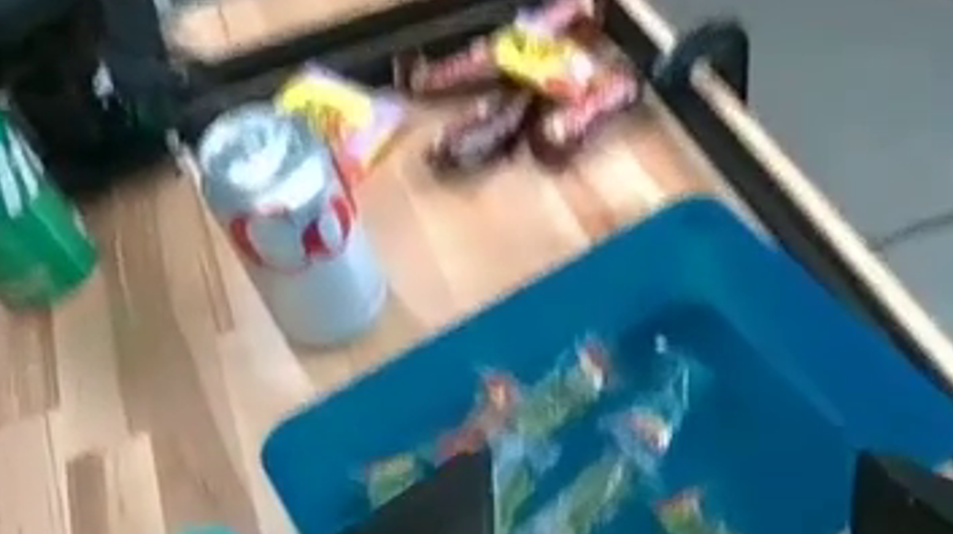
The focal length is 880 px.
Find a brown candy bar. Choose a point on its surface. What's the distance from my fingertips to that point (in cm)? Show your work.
Where the fingertips would meet: at (687, 486), depth ≈ 10.9 cm
Brown candy bar: at (481, 133), depth ≈ 56.6 cm
Ahead = object depth - fingertip depth = 56.6 - 10.9 = 45.7 cm
Right of the fingertips ≈ -8.8 cm
Down from the fingertips ≈ -15.0 cm
Total distance = √(ahead² + right² + down²) = √(45.7² + (-8.8)² + (-15.0)²) = 48.9 cm
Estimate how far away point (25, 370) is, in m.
0.496
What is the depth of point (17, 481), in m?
0.452
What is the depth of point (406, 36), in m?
0.649
